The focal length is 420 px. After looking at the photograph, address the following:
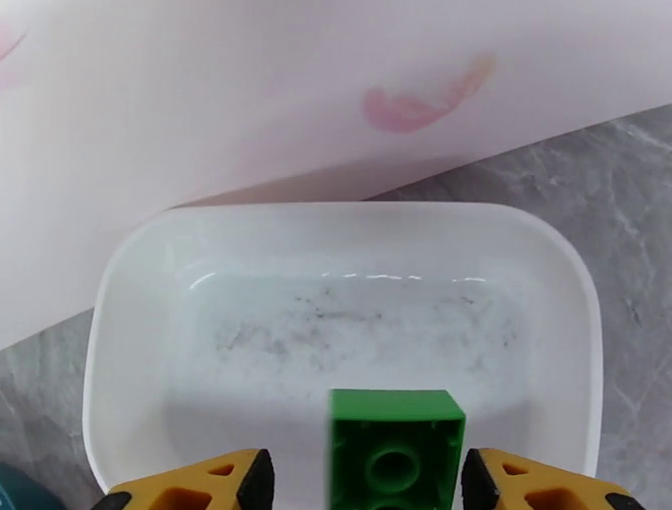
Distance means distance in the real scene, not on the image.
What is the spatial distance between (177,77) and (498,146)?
0.603 feet

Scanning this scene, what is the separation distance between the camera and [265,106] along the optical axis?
16.8cm

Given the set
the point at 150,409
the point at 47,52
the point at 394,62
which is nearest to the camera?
the point at 47,52

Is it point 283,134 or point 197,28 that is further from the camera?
point 283,134

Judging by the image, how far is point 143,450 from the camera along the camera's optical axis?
8.19 inches

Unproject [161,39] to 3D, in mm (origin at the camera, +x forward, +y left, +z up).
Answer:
(122, 62, 74)

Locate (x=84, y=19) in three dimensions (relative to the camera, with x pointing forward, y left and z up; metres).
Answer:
(0.102, 0.085, 0.077)

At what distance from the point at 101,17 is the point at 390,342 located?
0.659 ft

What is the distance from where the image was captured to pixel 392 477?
0.09 meters

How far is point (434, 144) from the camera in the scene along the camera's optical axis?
22.1cm

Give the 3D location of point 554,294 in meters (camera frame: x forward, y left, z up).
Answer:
(0.164, -0.093, -0.017)

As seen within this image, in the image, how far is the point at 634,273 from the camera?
0.656ft

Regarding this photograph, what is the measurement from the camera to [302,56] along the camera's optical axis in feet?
0.49

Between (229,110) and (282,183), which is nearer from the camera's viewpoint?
(229,110)

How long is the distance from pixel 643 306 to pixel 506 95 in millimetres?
143

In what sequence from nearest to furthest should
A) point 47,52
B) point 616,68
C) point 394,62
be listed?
point 47,52 → point 394,62 → point 616,68

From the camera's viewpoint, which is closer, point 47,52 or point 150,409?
point 47,52

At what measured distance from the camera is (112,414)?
0.20 metres

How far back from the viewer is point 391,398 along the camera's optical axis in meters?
0.10

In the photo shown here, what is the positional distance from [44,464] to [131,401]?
0.532 feet

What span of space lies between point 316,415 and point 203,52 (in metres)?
0.18

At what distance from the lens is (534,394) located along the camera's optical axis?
19.0 centimetres

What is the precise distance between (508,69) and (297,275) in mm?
158
